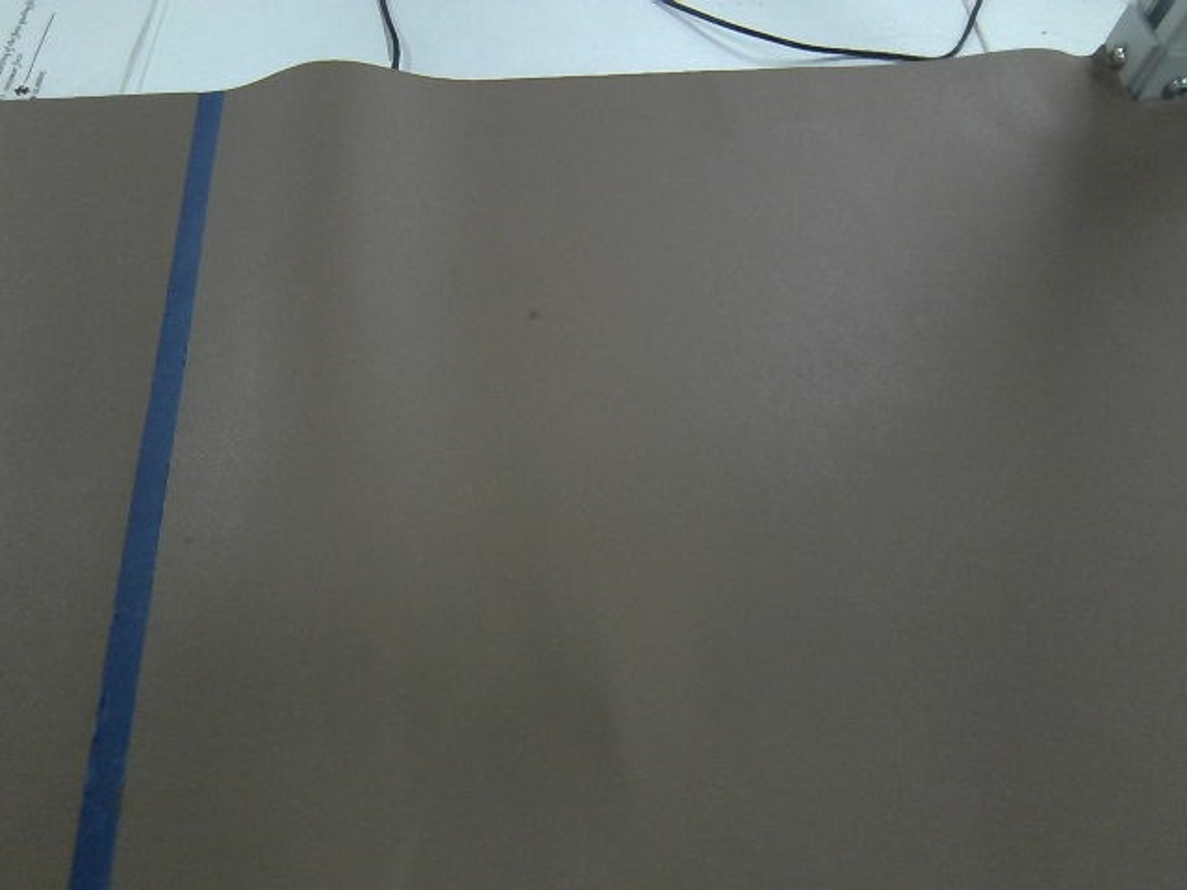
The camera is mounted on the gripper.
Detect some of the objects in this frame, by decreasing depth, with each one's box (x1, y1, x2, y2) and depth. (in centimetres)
metal bracket: [1105, 0, 1187, 100], 33.4 cm
blue tape strip: [69, 93, 223, 890], 21.9 cm

